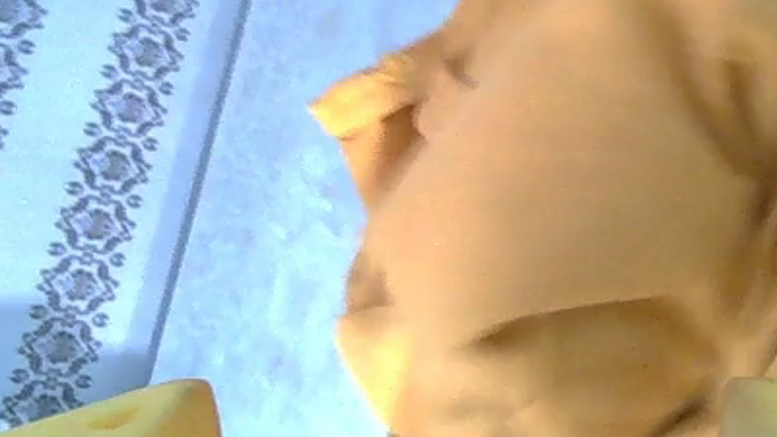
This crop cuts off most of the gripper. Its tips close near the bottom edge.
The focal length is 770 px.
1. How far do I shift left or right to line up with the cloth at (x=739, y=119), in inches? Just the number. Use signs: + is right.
2.5
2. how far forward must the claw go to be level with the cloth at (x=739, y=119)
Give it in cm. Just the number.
9.4
